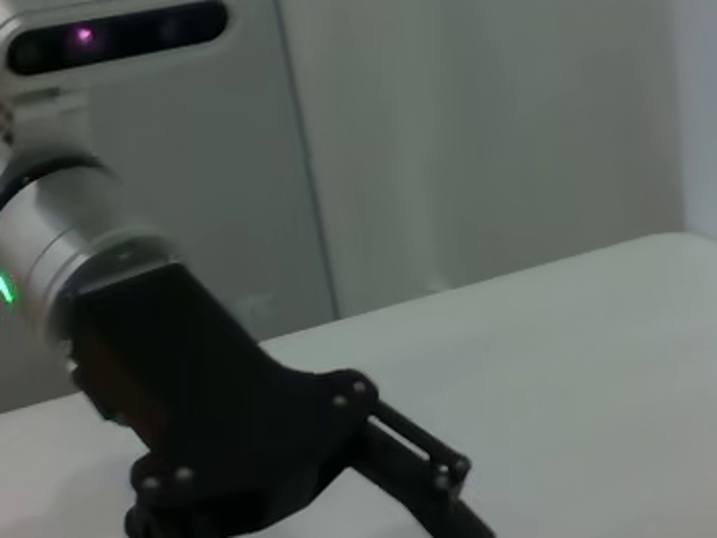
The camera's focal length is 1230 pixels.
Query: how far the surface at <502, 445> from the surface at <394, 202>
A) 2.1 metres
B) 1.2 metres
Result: B
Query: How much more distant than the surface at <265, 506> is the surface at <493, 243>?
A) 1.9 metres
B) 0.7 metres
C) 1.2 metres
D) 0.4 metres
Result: C
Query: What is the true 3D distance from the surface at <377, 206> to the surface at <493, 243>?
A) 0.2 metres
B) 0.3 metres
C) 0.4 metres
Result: C
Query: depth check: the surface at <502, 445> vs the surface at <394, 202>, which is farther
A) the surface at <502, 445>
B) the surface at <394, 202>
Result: B
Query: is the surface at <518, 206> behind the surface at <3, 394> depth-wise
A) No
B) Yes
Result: A
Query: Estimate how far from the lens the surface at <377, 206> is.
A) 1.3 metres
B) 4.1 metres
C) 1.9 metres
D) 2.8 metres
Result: C
